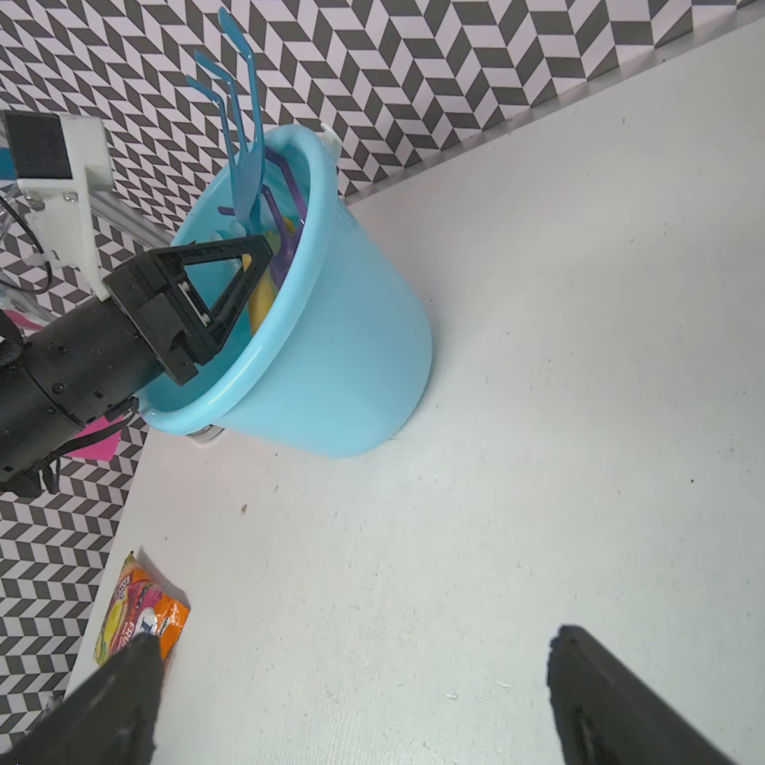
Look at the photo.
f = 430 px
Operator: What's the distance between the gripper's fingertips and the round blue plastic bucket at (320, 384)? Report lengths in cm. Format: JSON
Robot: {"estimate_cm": 20}
